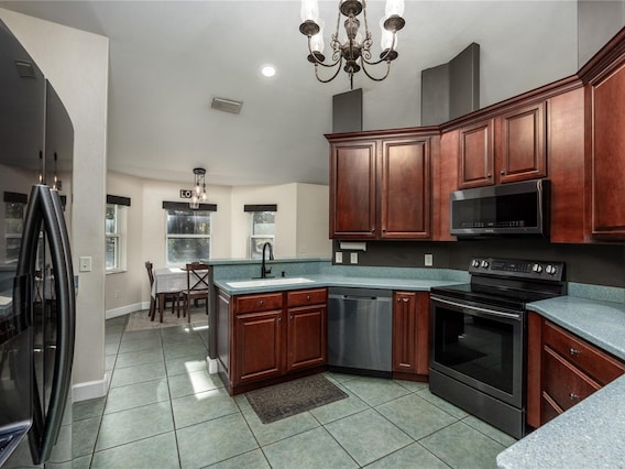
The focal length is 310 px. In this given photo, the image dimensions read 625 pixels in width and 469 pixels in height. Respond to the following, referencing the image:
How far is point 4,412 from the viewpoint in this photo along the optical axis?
0.68 metres

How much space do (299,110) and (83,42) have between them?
7.40 ft

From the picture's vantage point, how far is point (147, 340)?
4.06 meters

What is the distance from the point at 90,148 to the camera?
2522mm

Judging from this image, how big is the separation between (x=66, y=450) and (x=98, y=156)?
215 centimetres

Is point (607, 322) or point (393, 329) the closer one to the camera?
point (607, 322)

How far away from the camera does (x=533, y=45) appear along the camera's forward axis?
2485mm

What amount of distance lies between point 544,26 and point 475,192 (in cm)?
131

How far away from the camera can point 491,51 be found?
2662 mm

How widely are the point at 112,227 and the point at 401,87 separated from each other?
5.06 metres

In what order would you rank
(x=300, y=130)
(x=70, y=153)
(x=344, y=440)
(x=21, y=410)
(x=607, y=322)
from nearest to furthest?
1. (x=21, y=410)
2. (x=70, y=153)
3. (x=607, y=322)
4. (x=344, y=440)
5. (x=300, y=130)

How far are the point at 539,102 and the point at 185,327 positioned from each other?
484 cm

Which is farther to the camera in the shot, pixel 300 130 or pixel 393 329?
pixel 300 130

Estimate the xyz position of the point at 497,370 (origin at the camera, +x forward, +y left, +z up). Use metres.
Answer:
(2.09, -1.27, -0.93)

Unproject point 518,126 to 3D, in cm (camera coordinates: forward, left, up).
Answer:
(229, -155, 81)

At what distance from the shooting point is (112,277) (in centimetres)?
533

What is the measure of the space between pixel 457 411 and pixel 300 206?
463cm

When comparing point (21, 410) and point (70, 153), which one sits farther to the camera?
point (70, 153)

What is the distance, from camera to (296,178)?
6145 millimetres

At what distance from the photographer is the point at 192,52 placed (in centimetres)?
285

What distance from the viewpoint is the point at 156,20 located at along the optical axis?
2.43 meters

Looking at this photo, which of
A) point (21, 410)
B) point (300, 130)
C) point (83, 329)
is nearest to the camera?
point (21, 410)

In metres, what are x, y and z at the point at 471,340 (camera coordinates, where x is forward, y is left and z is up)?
(2.27, -1.18, -0.79)
